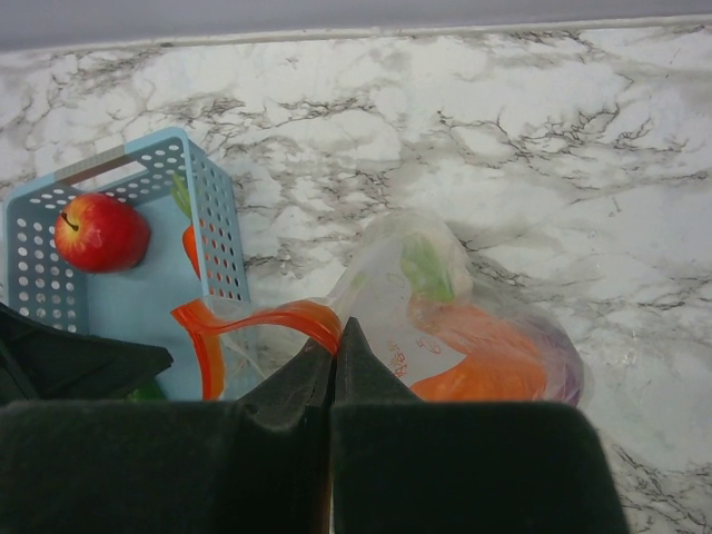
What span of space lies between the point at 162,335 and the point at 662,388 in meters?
0.44

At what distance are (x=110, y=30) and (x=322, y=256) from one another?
1.287ft

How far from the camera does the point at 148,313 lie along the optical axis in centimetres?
44.9

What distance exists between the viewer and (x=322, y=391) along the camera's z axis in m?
0.09

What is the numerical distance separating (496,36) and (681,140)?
0.589 feet

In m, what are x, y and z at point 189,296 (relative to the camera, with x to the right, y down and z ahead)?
(-0.170, 0.027, 0.437)

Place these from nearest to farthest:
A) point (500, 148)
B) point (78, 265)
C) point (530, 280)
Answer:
1. point (530, 280)
2. point (500, 148)
3. point (78, 265)

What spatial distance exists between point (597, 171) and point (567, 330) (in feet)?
0.43

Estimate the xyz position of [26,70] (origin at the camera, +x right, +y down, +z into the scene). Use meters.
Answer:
(-0.434, -0.259, 0.563)

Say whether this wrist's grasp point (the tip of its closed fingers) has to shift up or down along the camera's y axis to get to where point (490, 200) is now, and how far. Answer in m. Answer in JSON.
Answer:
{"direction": "up", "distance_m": 0.078}

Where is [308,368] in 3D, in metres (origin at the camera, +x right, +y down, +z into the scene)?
(-0.011, 0.022, 0.098)

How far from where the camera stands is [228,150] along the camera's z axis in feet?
1.50

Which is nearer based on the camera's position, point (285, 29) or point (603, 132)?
point (603, 132)

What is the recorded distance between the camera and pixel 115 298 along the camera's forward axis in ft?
1.52

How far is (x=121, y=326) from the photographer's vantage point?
0.46 meters

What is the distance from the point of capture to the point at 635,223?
1.117 ft

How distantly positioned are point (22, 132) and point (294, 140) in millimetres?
379

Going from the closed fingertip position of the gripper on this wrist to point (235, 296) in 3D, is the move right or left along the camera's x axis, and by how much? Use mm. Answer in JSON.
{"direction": "left", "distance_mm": 105}

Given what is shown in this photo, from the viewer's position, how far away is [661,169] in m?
0.34

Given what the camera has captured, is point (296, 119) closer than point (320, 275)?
No

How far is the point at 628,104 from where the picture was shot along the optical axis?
0.36m

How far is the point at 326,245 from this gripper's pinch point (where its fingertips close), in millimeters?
264

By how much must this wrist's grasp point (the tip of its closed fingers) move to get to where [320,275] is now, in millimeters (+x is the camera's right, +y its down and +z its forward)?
(-29, -14, 256)

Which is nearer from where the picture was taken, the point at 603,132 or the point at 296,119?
the point at 603,132

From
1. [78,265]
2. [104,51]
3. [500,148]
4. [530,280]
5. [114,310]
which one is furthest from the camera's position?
[104,51]

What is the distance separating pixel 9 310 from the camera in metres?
0.26

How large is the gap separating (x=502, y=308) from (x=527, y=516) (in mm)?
343
